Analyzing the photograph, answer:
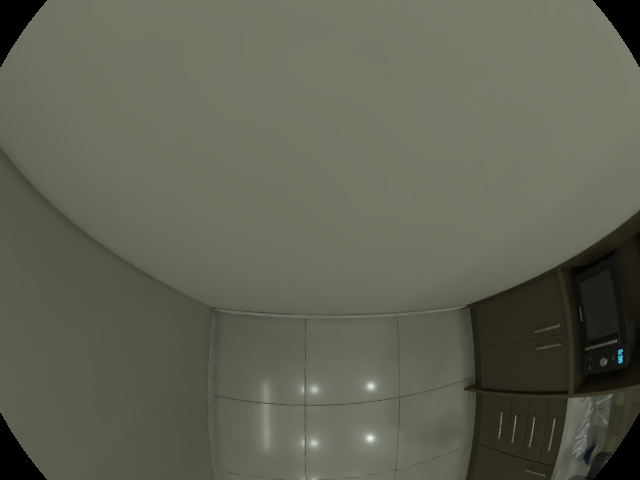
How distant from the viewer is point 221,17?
0.07m

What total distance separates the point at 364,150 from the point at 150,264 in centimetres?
63.4

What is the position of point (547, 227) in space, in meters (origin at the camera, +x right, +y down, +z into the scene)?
(0.504, -0.028, 0.296)

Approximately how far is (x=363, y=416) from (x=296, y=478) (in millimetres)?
640

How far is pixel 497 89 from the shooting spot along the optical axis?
106 mm

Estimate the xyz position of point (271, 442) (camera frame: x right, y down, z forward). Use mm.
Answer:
(-296, 1235, 907)

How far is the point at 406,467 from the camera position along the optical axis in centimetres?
82.4

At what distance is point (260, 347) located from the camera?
1189mm

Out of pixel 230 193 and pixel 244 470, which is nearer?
pixel 230 193

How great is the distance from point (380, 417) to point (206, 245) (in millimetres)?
1414

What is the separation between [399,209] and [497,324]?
1.37 metres

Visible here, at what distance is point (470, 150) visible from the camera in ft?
0.56

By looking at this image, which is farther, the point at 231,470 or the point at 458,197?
the point at 231,470

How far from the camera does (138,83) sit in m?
0.10

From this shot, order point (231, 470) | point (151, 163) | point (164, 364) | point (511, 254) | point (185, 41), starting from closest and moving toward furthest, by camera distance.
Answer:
point (185, 41) < point (151, 163) < point (511, 254) < point (164, 364) < point (231, 470)

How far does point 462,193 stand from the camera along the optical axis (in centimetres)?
23.4

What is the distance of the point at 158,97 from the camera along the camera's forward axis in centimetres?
11.8

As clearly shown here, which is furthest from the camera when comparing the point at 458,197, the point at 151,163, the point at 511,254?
the point at 511,254

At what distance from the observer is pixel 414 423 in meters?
0.99

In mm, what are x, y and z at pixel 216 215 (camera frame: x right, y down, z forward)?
(-146, -35, 285)

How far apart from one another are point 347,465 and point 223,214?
1.60m

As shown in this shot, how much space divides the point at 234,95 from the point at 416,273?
54.4cm

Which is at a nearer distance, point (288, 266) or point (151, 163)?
point (151, 163)
